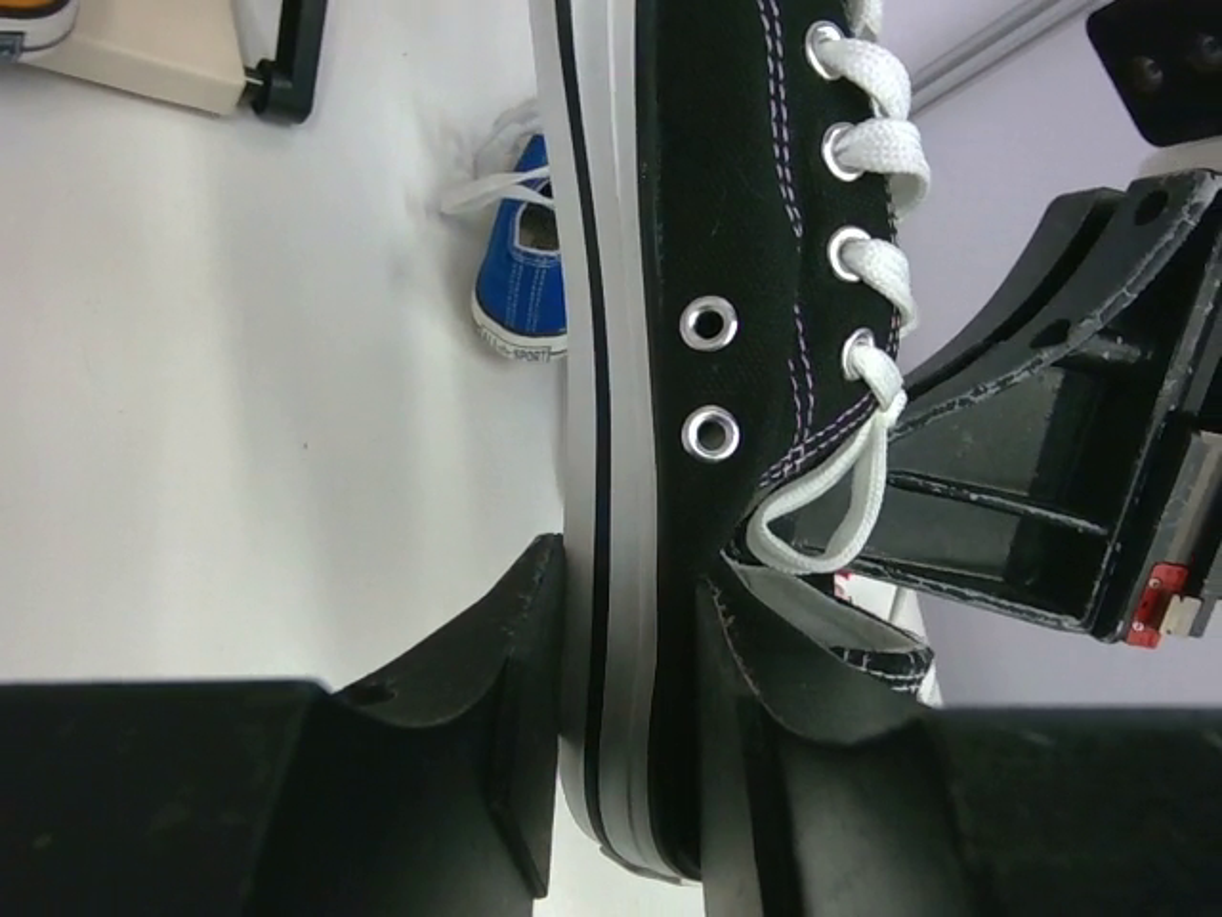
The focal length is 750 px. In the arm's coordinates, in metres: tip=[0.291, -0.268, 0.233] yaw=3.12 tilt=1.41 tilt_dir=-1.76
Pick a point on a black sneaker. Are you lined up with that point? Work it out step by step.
Black sneaker: at (736, 144)
Going straight down, the gripper lands at: (625, 555)
Error right in the picture: about -0.029 m (measured parallel to the ground, though from here the point appears right of the landing spot)
Error up in the picture: about 0.047 m
Picture right, in the arm's axes = (cos(yaw), sin(yaw)) = (cos(3.12), sin(3.12)) = (-1.000, 0.022)
Picture up, in the arm's axes = (-sin(yaw), cos(yaw)) = (-0.022, -1.000)
Move = error right * picture right + error up * picture up = -0.029 * (-1.000, 0.022) + 0.047 * (-0.022, -1.000) = (0.028, -0.048) m
Target = tip + move = (0.291, -0.268) + (0.028, -0.048) = (0.319, -0.316) m
Length of the move = sqrt(0.028^2 + (-0.048)^2) = 0.056 m
Lined up (within 0.02 m)? 0.056 >= 0.02, so no
